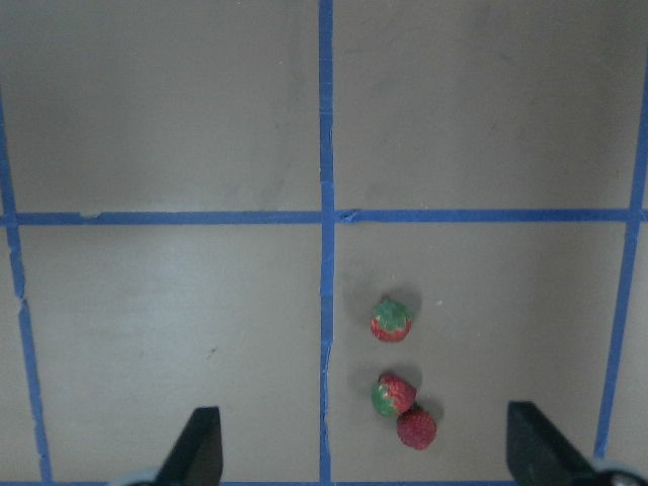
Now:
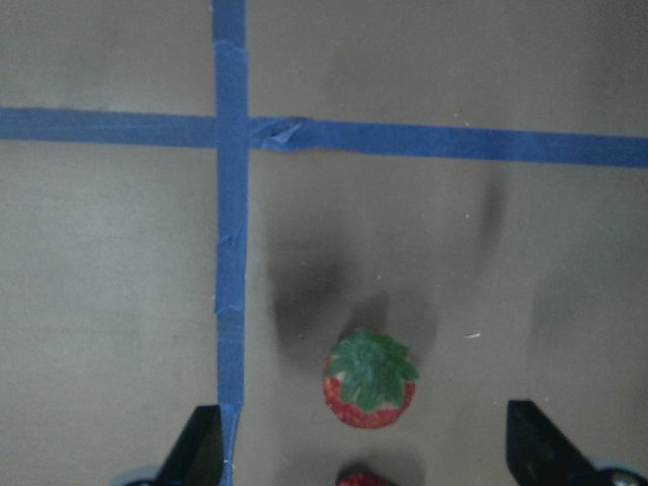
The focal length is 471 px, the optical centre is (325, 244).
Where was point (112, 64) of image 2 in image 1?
[280, 192]
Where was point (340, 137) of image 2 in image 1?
[373, 216]
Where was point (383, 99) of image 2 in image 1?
[390, 200]
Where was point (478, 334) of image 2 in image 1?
[441, 301]
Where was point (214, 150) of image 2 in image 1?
[320, 224]
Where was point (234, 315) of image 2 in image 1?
[328, 297]
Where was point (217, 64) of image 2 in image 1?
[322, 190]
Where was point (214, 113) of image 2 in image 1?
[320, 209]
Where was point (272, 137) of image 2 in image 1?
[345, 218]
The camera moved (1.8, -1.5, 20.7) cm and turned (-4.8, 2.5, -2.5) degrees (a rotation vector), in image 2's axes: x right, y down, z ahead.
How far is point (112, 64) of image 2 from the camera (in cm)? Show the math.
In image 1: (280, 192)
Lens distortion: small
With the camera's turn undone = (280, 192) rotated by (4.8, -2.5, 2.5) degrees = (262, 149)
Disparity in x = 262 - 112 = 150 px
Pixels from centre = 262 - 325 = -63 px
Depth = (focal length * move right - pixels from centre * move ahead) / disparity = (471 * 1.8 - (-63) * 20.7) / 150 = (847.8 - (-1304.1)) / 150 = 2151.9 / 150 = 14.3 cm
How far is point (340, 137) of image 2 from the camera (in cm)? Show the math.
In image 1: (373, 216)
Lens distortion: small
With the camera's turn undone = (373, 216) rotated by (4.8, -2.5, 2.5) degrees = (355, 178)
Disparity in y = 178 - 137 = 41 px
Pixels from centre = 178 - 244 = -66 px
Depth = (focal length * move down - pixels from centre * move ahead) / disparity = (471 * (-1.5) - (-66) * 20.7) / 41 = (-706.5 - (-1366.2)) / 41 = 659.7 / 41 = 16.1 cm
